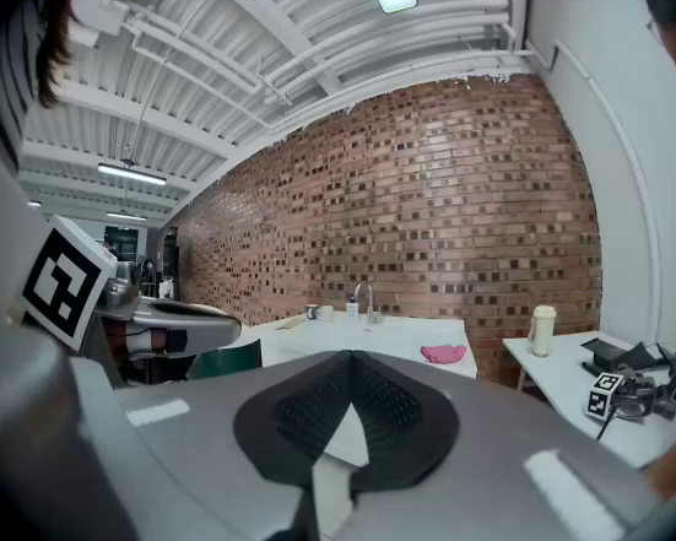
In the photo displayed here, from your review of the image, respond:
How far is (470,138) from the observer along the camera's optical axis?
0.774 meters

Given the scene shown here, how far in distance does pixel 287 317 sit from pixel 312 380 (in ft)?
4.941

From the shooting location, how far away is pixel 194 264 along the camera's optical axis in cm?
267.8

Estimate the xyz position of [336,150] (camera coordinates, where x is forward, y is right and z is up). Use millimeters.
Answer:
(1249, -23, 913)

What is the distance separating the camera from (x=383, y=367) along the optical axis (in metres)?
0.088

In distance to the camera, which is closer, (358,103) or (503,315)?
(503,315)

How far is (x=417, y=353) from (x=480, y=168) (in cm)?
101.5

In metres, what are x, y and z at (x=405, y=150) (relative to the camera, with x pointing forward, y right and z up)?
(0.986, 0.417, 0.760)

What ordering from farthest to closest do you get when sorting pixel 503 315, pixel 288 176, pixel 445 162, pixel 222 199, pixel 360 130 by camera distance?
pixel 222 199, pixel 288 176, pixel 360 130, pixel 445 162, pixel 503 315

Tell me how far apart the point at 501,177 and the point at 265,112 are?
7.758 ft

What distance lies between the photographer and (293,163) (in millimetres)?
1481

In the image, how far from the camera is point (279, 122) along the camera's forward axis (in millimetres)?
1457

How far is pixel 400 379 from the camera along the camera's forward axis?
0.075 meters

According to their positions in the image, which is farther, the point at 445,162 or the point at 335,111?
the point at 335,111

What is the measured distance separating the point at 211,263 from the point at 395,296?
2419mm

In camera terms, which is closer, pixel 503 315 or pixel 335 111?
pixel 503 315

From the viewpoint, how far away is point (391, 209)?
1047 mm

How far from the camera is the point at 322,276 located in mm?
1313

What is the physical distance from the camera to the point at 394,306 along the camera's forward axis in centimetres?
104.5

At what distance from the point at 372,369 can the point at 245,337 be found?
1.706m

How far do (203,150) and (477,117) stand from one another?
131.28 inches

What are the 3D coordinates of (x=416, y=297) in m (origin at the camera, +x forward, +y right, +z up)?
(0.979, 0.437, -0.156)

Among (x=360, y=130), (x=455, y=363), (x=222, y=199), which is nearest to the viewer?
(x=455, y=363)
